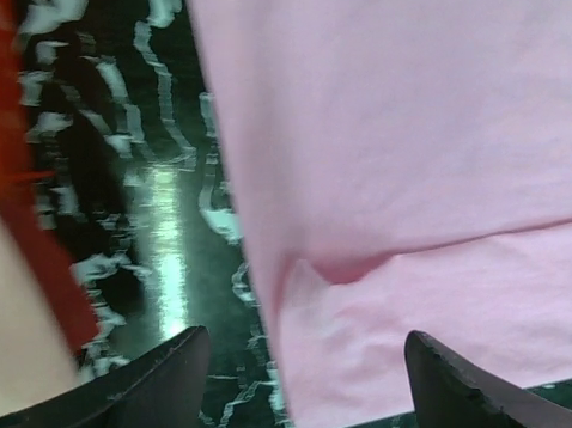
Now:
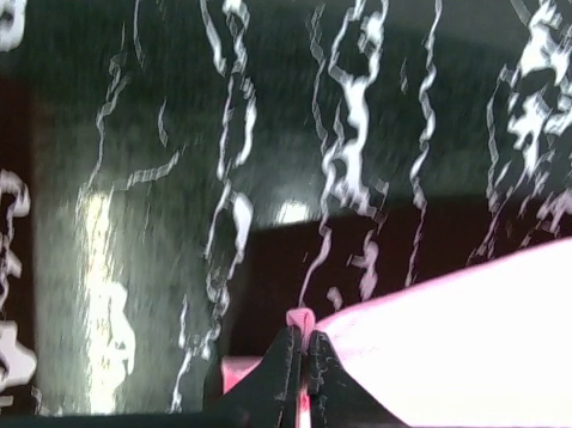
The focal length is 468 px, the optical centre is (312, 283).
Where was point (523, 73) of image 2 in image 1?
out of view
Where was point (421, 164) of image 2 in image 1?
out of view
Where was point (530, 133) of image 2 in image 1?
out of view
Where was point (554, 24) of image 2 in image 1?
out of view
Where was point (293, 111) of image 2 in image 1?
out of view
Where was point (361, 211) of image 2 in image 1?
out of view
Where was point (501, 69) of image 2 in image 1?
out of view
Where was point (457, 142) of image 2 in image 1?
out of view
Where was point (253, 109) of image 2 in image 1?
out of view
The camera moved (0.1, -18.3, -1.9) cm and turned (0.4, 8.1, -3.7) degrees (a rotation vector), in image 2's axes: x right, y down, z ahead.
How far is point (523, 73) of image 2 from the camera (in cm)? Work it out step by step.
Match in image 1: out of view, so can't triangulate
Depth ≈ 23.7 cm
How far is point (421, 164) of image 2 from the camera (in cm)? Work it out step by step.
Match in image 1: out of view, so can't triangulate
Depth ≈ 23.9 cm
